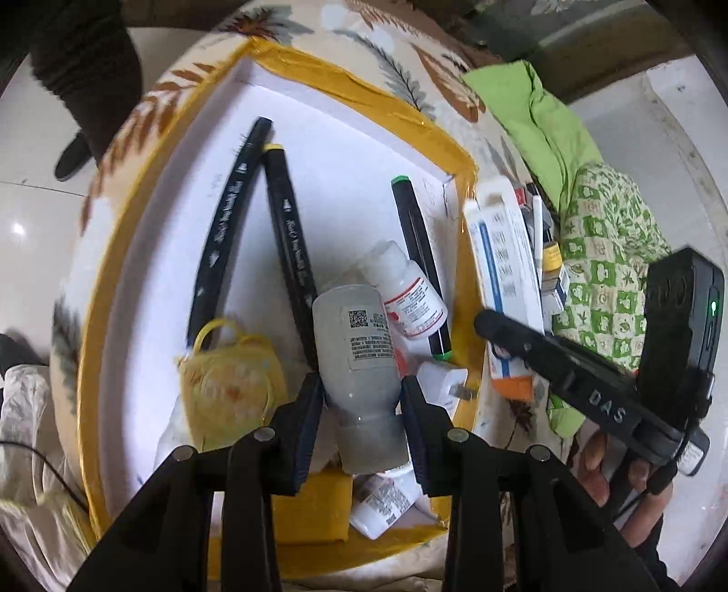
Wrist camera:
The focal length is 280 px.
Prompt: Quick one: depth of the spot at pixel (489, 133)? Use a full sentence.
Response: Seen from the camera, the spot at pixel (489, 133) lies at a depth of 32.2 cm.

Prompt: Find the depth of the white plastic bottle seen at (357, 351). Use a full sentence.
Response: The distance from the camera to the white plastic bottle seen at (357, 351) comes out to 10.8 cm.

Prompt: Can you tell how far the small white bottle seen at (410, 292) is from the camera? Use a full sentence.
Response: The distance from the camera to the small white bottle seen at (410, 292) is 16.4 cm.

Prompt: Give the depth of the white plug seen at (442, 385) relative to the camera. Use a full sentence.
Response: The range from the camera to the white plug seen at (442, 385) is 16.7 cm.

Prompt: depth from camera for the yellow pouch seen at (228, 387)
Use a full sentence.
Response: The distance between the lens and the yellow pouch seen at (228, 387) is 10.2 cm.

